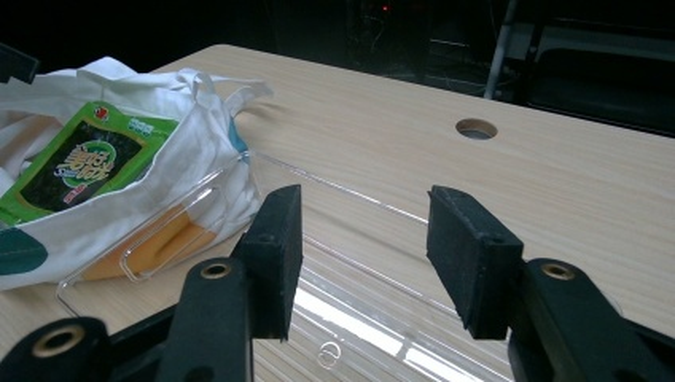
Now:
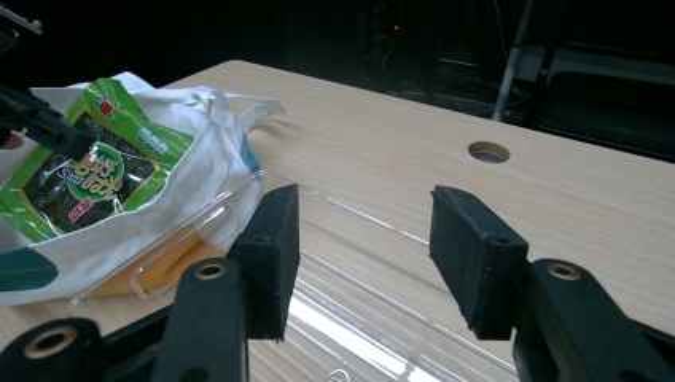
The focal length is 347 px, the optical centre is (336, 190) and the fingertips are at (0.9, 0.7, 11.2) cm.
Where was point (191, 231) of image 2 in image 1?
[180, 212]
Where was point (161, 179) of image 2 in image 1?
[149, 158]
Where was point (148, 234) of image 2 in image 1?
[137, 215]
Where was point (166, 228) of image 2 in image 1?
[155, 208]
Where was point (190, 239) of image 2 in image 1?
[179, 220]
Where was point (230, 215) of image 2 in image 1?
[219, 197]
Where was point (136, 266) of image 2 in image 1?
[125, 248]
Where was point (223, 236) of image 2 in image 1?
[213, 218]
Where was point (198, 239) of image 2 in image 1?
[187, 221]
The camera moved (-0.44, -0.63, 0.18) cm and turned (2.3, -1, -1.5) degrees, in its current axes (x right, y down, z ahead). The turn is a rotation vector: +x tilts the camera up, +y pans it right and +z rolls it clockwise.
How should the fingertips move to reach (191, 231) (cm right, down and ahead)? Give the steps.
Match in image 1: (180, 212)
Lens distortion: small
With the camera's turn undone = (180, 212) rotated by (-2.3, 1, 1.5) degrees = (186, 222)
Disparity in y = 222 - 231 = -9 px, too small to triangulate
Depth by eye: about 25.7 cm
Right of the camera = (x - centre x) * depth / focal length = (191 - 336) * 25.7 / 347 = -10.7 cm
Down from the camera = (y - centre y) * depth / focal length = (231 - 190) * 25.7 / 347 = 3.0 cm
Offset = (right, down, depth) - fingertips = (-10.7, 3.0, 25.7) - (0.9, 0.7, 11.2) = (-11.6, 2.3, 14.5) cm
Between the fingers? no
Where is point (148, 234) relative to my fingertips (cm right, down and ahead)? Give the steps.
Match in image 1: (137, 215)
Lens distortion: small
With the camera's turn undone = (137, 215) rotated by (-2.3, 1, 1.5) degrees = (144, 224)
Disparity in y = 224 - 234 = -10 px
Pixels from centre = 224 - 190 = 34 px
Depth = (focal length * move down - pixels from centre * move ahead) / disparity = (347 * (-0.63) - 34 * 0.18) / (-10) = (-218.61 - 6.12) / (-10) = -224.73 / (-10) = 22.5 cm
Right of the camera = (x - centre x) * depth / focal length = (148 - 336) * 22.5 / 347 = -12.2 cm
Down from the camera = (y - centre y) * depth / focal length = (234 - 190) * 22.5 / 347 = 2.9 cm
Offset = (right, down, depth) - fingertips = (-12.2, 2.9, 22.5) - (0.9, 0.7, 11.2) = (-13.1, 2.2, 11.3) cm
Between the fingers? no
